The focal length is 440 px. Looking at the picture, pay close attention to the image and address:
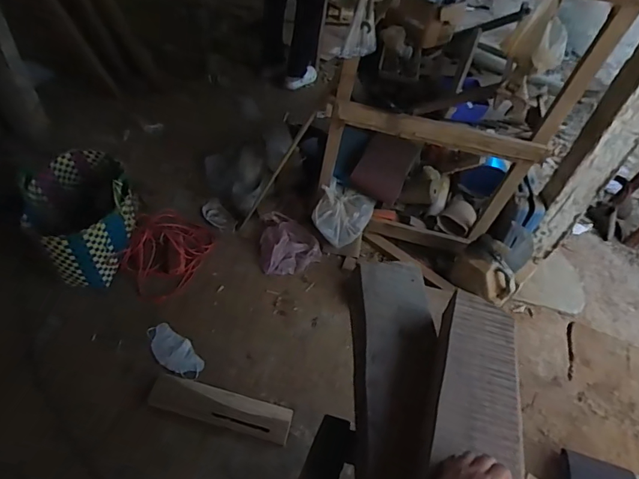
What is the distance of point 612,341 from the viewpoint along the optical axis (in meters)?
0.977

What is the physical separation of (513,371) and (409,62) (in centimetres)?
137.8

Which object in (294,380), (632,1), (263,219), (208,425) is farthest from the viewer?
(263,219)

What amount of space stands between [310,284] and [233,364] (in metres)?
0.447

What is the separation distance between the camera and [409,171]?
206.7cm

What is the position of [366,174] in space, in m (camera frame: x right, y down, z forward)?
(0.224, -0.317, 2.177)

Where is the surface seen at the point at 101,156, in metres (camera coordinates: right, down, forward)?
(-0.898, -0.343, 1.751)

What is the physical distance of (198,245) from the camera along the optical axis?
185.6cm

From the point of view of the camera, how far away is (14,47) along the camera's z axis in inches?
82.71

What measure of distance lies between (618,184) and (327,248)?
1713 millimetres

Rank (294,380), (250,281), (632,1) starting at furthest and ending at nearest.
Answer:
1. (250,281)
2. (294,380)
3. (632,1)

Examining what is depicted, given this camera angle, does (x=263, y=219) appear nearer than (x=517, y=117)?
No

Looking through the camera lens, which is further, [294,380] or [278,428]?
[294,380]

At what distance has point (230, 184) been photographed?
206.1 cm

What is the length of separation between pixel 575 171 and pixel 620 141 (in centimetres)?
16.6

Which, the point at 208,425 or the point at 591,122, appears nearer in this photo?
the point at 208,425

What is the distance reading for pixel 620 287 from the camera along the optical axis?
205.4cm

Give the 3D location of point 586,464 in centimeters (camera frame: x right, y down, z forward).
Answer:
(42.5, 36.2, 74.8)

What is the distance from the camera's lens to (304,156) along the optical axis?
195.3cm

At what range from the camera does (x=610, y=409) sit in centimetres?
86.6

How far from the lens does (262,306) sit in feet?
5.570

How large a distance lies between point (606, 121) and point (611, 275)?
850 millimetres

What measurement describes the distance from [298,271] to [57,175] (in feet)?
3.396
